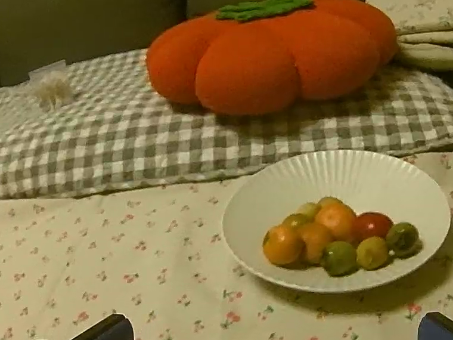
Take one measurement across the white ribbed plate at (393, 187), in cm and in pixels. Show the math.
Actual size ≈ 20.8 cm
Edge pixels: (223, 221), (450, 221)
Size in pixels = 450 - 223 = 227 px
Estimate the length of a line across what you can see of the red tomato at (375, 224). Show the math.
Actual size ≈ 3.4 cm
Edge pixels: (353, 229), (391, 221)
Size in pixels = √((391 - 353)² + (229 - 221)²) = 39 px
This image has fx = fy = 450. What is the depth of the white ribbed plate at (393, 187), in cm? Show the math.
Distance from the camera = focal length × actual size / size in pixels = 450 × 20.8 / 227 = 41.2 cm
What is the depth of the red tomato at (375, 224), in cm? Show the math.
Distance from the camera = focal length × actual size / size in pixels = 450 × 3.4 / 39 = 39.2 cm
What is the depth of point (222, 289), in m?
0.399
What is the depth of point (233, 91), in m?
0.510
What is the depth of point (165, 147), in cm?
55.2
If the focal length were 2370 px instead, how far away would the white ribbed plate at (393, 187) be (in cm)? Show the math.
Distance from the camera = focal length × actual size / size in pixels = 2370 × 20.8 / 227 = 217.2 cm
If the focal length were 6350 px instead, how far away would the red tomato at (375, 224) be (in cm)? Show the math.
Distance from the camera = focal length × actual size / size in pixels = 6350 × 3.4 / 39 = 553.6 cm
